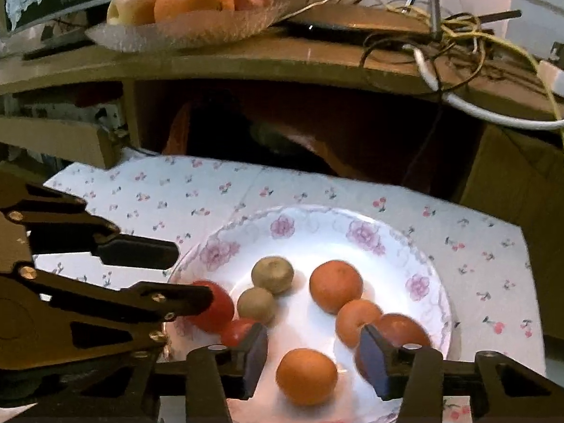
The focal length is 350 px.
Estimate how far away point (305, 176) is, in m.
0.355
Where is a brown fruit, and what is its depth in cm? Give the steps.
Position in the image: (336, 284)
Edges: (313, 299), (356, 270)
Span in pixels = sqrt((356 - 313)^2 + (299 - 270)^2) = 52 px
Physical span ≈ 3.3 cm
Distance from the camera = focal length * physical span / span in pixels = 350 * 3.3 / 52 = 22.2 cm
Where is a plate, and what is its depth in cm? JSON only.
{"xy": [399, 275], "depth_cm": 24.1}
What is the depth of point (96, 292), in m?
0.113
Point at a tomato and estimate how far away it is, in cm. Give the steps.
Position in the image: (220, 311)
Edges: (208, 332), (215, 283)
Span in pixels = sqrt((215 - 208)^2 + (332 - 283)^2) = 49 px
Physical span ≈ 3.0 cm
Distance from the camera = focal length * physical span / span in pixels = 350 * 3.0 / 49 = 21.4 cm
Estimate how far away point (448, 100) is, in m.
0.254
